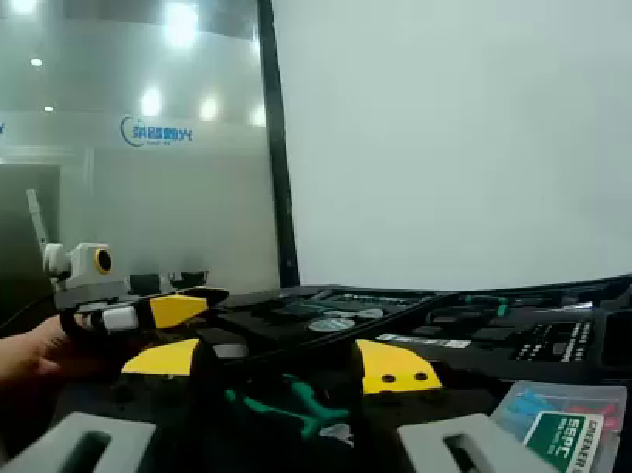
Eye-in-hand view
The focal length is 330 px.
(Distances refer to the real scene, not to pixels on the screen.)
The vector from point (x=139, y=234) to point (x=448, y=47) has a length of 0.965 metres.
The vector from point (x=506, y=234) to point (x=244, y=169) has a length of 0.816 metres.
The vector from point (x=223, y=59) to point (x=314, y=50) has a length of 0.342 metres.
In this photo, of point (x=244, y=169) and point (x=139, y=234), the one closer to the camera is point (x=139, y=234).
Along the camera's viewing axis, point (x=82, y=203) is 0.765 metres out.
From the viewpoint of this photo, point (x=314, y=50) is 0.930 metres away.
